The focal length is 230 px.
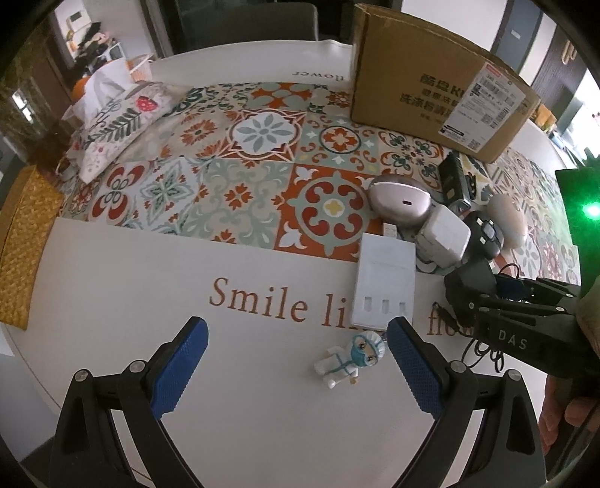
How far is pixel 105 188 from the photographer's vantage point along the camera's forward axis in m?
0.233

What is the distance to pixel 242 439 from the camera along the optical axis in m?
0.140

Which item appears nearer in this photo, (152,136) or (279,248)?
(279,248)

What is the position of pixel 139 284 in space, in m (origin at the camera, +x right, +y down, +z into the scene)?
(-0.154, 0.028, 0.186)

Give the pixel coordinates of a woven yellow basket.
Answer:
(23, 240)

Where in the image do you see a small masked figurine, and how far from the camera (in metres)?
(351, 359), 0.144 metres

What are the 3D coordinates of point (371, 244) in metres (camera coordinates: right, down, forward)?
(0.059, -0.009, 0.178)

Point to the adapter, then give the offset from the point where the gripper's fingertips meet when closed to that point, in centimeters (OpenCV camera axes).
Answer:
[469,282], offset (14.4, -1.2, 2.3)

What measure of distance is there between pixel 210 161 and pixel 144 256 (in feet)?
0.417

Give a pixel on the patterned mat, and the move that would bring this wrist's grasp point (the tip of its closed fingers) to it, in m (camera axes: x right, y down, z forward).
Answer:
(233,158), offset (-0.072, -0.144, 0.106)

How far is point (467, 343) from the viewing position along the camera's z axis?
161 mm

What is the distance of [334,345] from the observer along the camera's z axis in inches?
6.60

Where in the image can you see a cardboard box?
[439, 79]

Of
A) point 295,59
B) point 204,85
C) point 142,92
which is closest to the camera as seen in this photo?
point 142,92

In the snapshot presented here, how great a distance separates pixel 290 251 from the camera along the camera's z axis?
0.642 ft

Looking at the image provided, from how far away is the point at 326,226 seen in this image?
0.203m

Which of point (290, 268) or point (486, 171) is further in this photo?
point (486, 171)

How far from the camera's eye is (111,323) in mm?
171

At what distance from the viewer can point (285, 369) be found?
162 mm

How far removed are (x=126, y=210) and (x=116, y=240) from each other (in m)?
0.039

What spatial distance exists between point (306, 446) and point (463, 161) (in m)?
0.375

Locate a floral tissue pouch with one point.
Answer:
(116, 128)

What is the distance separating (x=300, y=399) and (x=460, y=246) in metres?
0.184
